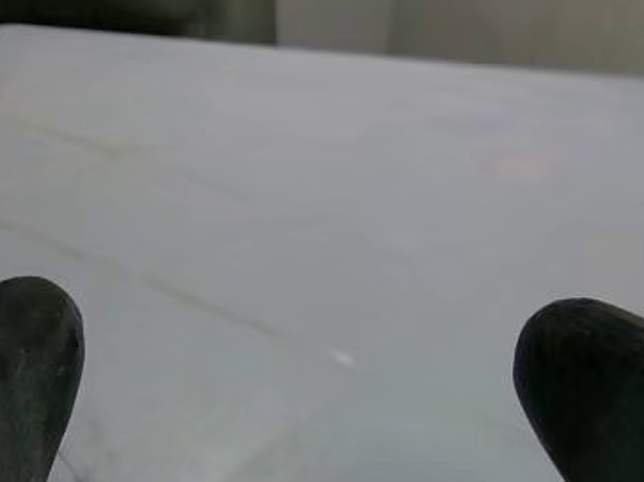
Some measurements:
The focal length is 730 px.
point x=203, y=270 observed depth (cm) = 32.3
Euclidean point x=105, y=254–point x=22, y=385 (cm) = 25.9
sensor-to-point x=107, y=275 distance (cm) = 30.9
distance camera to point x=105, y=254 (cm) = 32.5
